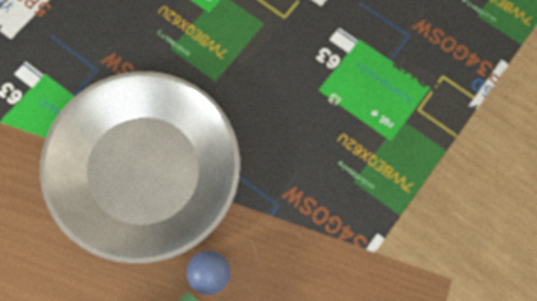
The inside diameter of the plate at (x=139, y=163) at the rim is 17.8 cm.
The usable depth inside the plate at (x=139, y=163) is 2.1 cm.
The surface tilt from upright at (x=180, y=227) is 60 deg.
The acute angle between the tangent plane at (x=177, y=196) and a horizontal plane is 0 deg.
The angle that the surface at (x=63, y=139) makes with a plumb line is 56 deg.
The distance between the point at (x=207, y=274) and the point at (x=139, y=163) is 13.5 cm.
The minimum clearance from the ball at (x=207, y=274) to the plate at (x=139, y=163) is 0.7 cm.
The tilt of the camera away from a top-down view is 18 deg.
